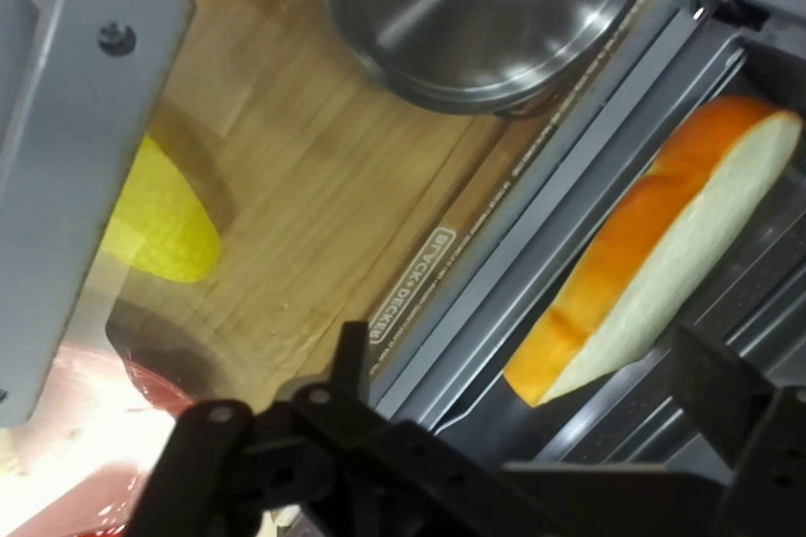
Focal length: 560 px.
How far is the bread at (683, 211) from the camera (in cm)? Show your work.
Real size ≈ 14.2 cm
Edge pixels: (535, 405), (766, 103)
Apparent size = √((766 − 535)² + (405 − 103)²) = 380 px
Depth = focal length × real size ÷ apparent size = 560 × 14.2 ÷ 380 = 20.9 cm
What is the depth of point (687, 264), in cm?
24.5
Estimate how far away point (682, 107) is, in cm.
20.1
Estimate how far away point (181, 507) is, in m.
0.084
